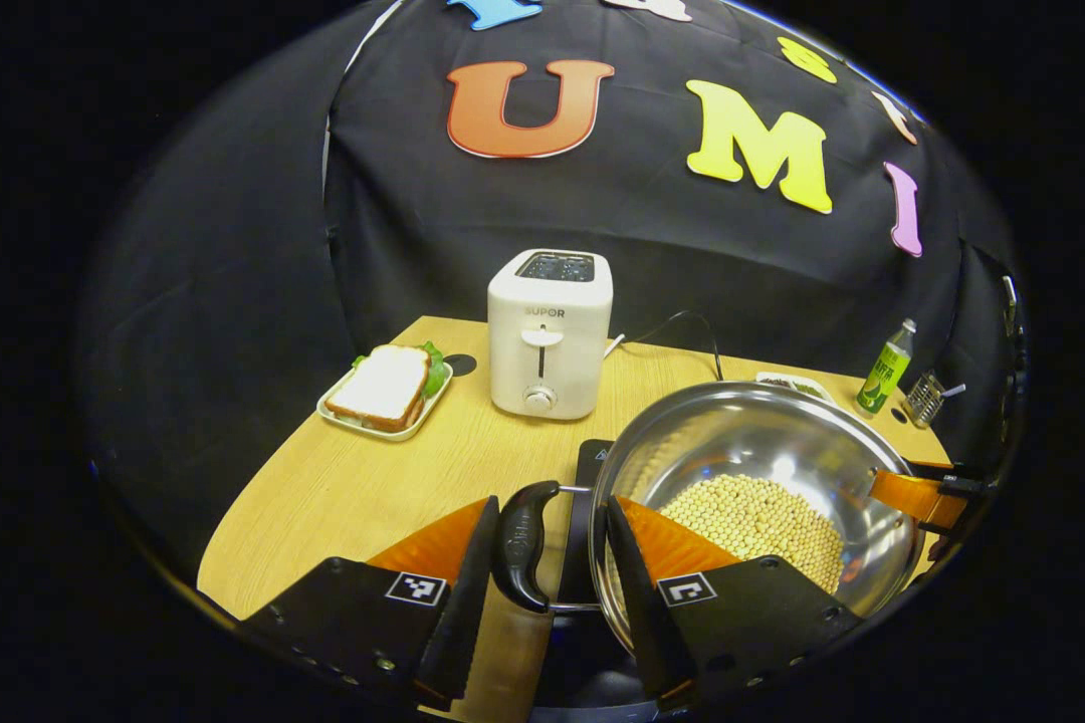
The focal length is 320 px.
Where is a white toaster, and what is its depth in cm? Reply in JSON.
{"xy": [553, 287], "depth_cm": 27.8}
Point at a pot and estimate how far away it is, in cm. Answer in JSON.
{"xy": [727, 428], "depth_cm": 21.2}
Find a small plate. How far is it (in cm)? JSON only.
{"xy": [330, 415], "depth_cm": 28.8}
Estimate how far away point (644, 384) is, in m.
0.428
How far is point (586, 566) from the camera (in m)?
0.165
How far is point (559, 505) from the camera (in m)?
0.233
